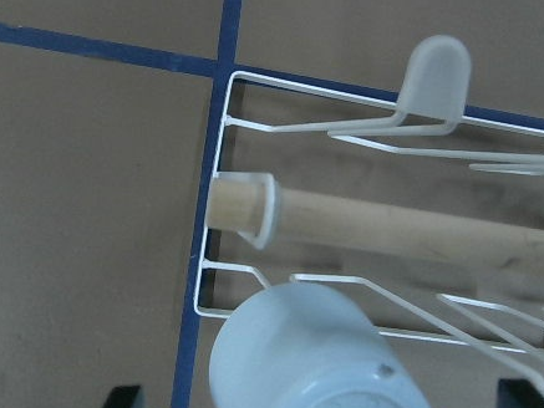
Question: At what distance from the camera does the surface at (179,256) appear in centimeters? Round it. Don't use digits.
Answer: Thirty-two centimetres.

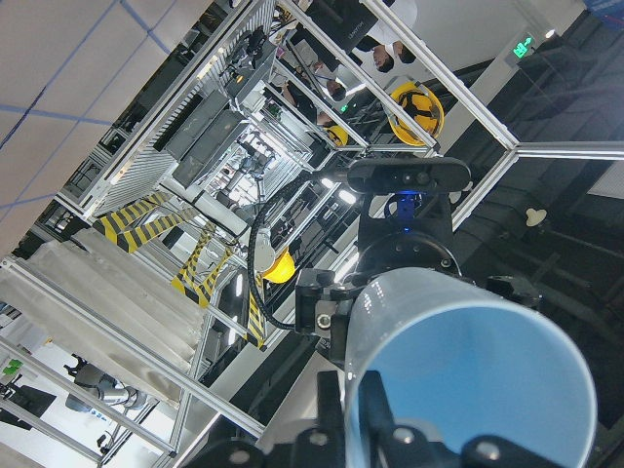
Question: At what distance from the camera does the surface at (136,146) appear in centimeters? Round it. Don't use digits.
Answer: One hundred seventy-one centimetres.

